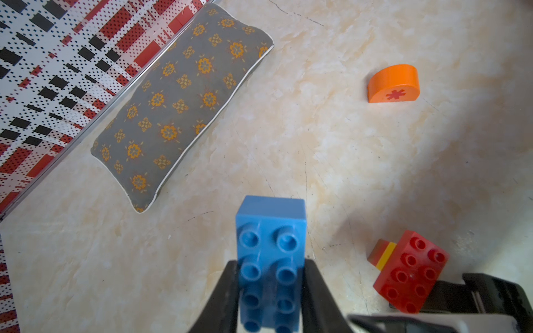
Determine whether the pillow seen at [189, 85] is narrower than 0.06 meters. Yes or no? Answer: No.
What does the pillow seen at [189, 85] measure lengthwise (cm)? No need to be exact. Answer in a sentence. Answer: Judging from the image, the pillow seen at [189, 85] is about 34 centimeters long.
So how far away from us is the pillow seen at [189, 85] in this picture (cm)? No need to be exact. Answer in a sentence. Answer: Relative to the camera, the pillow seen at [189, 85] sits at a depth of 32 centimeters.
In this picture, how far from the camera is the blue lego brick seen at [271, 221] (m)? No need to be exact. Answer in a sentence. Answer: From the viewpoint of this photo, the blue lego brick seen at [271, 221] is 0.08 meters away.
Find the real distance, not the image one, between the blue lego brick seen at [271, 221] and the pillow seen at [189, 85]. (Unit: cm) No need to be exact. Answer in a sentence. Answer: The blue lego brick seen at [271, 221] and the pillow seen at [189, 85] are 31 centimeters apart.
